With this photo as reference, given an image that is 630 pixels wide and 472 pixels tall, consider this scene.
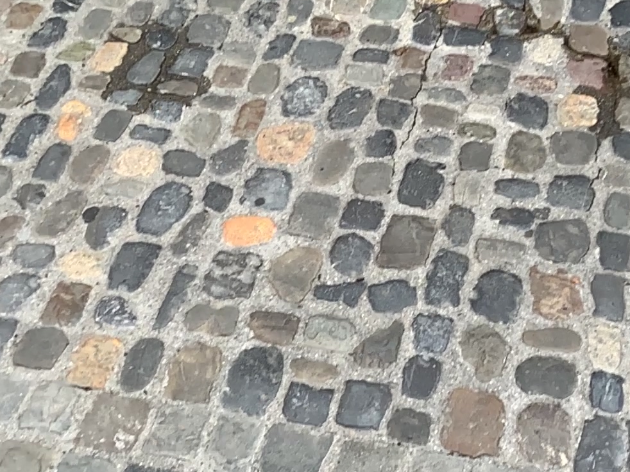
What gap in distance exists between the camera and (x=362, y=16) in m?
2.41

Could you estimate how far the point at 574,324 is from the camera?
1766 millimetres

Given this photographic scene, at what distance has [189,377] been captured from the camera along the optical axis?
1.76 meters

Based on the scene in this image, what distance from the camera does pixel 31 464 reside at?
1.67 m

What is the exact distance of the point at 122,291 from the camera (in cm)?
189

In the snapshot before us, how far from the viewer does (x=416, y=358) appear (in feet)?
5.72

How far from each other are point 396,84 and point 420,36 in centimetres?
18

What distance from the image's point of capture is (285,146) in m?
2.12

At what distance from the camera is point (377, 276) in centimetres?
187

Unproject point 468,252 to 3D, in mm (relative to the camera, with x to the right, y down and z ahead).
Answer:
(287, 31, 1892)

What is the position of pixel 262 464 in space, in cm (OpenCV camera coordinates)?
(-8, 36, 164)

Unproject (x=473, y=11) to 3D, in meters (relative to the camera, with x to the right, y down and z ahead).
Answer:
(0.38, -0.53, 2.40)

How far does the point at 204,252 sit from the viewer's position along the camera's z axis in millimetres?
1941
